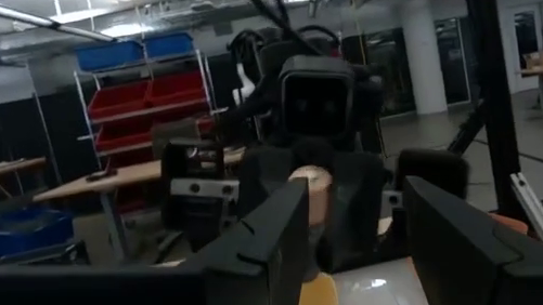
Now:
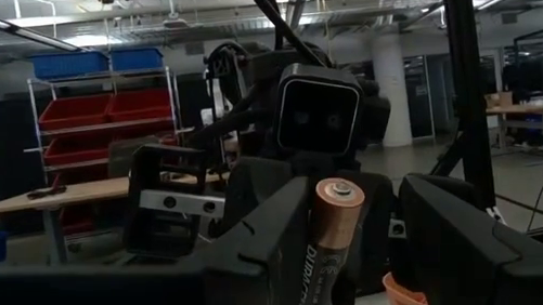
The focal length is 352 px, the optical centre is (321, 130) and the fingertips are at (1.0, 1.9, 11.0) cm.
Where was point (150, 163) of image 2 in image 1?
[176, 155]
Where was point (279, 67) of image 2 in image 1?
[284, 58]
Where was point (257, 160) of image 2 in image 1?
[263, 150]
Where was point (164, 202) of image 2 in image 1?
[190, 188]
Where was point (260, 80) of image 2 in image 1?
[271, 69]
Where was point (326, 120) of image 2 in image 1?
[324, 106]
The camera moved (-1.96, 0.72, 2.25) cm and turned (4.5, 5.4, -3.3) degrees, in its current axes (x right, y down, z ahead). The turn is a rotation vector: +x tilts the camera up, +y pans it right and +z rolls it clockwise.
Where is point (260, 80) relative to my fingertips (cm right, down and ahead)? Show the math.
In image 1: (271, 69)
Lens distortion: small
Corrected for the turn = (271, 69) rotated by (-4.5, -5.4, 3.3) degrees = (240, 93)
Disparity in x = 240 - 260 = -20 px
Pixels from centre = 240 - 321 = -81 px
Depth = (focal length × move right - pixels from centre × move ahead) / disparity = (352 × (-1.96) - (-81) × 2.25) / (-20) = (-689.92 - (-182.25)) / (-20) = -507.67 / (-20) = 25.4 cm
Right of the camera = (x - centre x) × depth / focal length = (260 - 321) × 25.4 / 352 = -4.4 cm
Down from the camera = (y - centre y) × depth / focal length = (80 - 130) × 25.4 / 352 = -3.6 cm
From the fingertips = (right, down, depth) - fingertips = (-4.4, -3.6, 25.4) - (1.0, 1.9, 11.0) = (-5.4, -5.5, 14.4) cm
Is that point where the fingertips would close? no
